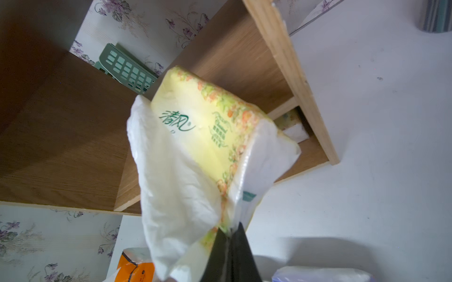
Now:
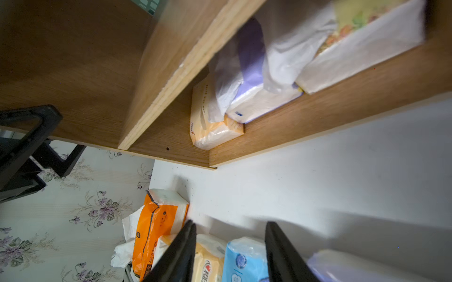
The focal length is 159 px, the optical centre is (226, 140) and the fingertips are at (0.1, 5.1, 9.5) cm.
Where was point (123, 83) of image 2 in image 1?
[118, 153]
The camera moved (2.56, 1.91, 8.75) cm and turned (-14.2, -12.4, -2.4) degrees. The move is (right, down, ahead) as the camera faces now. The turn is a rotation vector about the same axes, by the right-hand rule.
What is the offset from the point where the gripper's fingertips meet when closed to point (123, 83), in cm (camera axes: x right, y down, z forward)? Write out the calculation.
In image 1: (118, 153)
Lens distortion: small
With the camera's turn undone = (118, 153) rotated by (14.2, 12.4, 2.4) degrees = (162, 110)
Shift in x = 162 - 123 = 39 px
Pixels from centre = 162 - 226 = -64 px
Depth = (focal length × move right - pixels from centre × move ahead) / shift = (159 × 2.56 - (-64) × 8.75) / 39 = (407.04 - (-560)) / 39 = 967.04 / 39 = 24.8 cm
Right of the camera ≈ -16.1 cm
Down from the camera ≈ -8.3 cm
From the fingertips = (right, down, depth) - fingertips = (-16.1, -8.3, 24.8) - (0.1, 5.1, 9.5) = (-16.2, -13.4, 15.3) cm
Between the fingers? no
